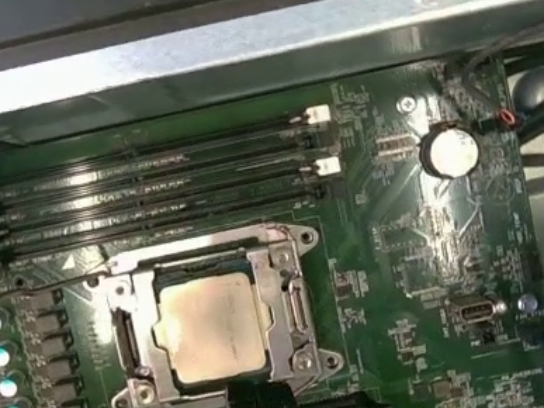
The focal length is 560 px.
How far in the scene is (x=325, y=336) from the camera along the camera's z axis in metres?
0.249

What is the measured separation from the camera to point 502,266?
0.828ft

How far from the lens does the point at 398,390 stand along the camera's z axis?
0.831 feet

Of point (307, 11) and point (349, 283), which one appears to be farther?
point (349, 283)

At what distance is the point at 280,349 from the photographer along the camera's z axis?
0.240 metres

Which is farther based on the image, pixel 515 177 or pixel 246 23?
pixel 515 177

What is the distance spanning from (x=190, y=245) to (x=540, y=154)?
0.164 meters

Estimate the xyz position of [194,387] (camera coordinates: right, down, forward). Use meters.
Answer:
(-0.034, 0.080, 0.242)

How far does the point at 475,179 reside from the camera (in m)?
0.248

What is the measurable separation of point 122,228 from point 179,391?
75mm

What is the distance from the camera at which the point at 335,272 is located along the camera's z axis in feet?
0.810

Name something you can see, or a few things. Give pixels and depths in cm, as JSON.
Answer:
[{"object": "socket", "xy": [212, 327], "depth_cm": 23.7}]

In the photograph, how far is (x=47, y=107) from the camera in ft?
0.299

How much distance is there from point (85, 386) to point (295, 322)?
0.098 metres

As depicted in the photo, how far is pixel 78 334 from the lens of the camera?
240mm

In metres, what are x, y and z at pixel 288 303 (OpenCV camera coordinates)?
(0.007, 0.042, 0.239)

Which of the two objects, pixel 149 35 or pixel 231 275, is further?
pixel 231 275

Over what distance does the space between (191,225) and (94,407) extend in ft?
0.305
